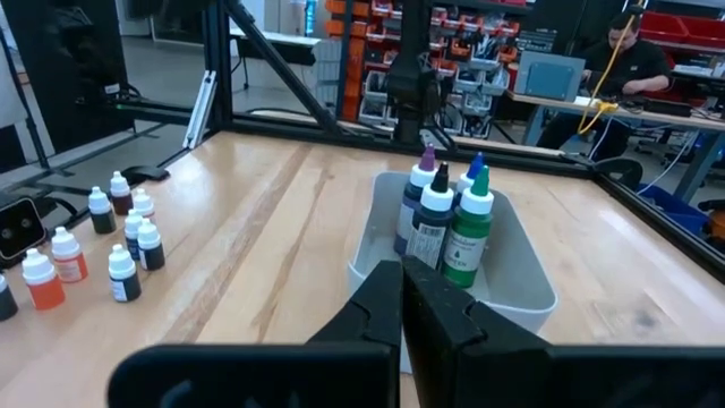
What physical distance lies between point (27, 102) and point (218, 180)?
7.825ft

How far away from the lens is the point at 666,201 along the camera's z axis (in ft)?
7.759

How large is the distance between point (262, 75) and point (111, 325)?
189.25 inches

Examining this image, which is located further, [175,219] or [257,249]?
[175,219]

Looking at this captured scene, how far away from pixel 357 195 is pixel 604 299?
12.37 inches

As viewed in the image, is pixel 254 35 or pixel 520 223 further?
pixel 254 35

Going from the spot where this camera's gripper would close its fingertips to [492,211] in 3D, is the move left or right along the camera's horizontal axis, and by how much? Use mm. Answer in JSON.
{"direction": "right", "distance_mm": 122}

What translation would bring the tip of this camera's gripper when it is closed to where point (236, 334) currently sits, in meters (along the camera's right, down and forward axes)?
(-0.108, 0.080, 0.171)

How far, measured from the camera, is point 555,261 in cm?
42.8

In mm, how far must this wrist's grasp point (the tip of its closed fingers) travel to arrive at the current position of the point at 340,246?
299

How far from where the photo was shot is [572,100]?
2.080 meters

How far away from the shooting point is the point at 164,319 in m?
0.285

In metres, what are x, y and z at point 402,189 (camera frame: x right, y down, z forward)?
(0.041, -0.017, 0.393)

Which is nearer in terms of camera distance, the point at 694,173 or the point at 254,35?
the point at 254,35

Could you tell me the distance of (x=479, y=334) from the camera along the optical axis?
62 mm

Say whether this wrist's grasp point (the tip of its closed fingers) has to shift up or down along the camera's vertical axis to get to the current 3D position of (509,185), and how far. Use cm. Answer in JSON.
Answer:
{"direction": "up", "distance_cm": 5.3}

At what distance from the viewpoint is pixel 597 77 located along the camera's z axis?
213.1 centimetres

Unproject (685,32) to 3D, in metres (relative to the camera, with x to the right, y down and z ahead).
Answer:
(3.008, -1.620, 3.413)

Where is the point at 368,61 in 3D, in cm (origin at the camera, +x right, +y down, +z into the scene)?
(3.1, -91.3, 233.1)

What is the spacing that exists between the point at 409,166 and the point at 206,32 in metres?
0.416

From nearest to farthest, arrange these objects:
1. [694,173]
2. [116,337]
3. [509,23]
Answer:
[116,337] < [509,23] < [694,173]

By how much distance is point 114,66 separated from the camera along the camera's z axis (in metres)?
0.689

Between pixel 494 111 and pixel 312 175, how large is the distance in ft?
6.497

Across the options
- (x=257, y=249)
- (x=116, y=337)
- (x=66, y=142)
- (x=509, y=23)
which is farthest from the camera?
(x=66, y=142)

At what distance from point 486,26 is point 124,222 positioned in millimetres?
2143

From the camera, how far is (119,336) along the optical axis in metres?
0.266

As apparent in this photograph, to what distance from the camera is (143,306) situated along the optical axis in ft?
0.962
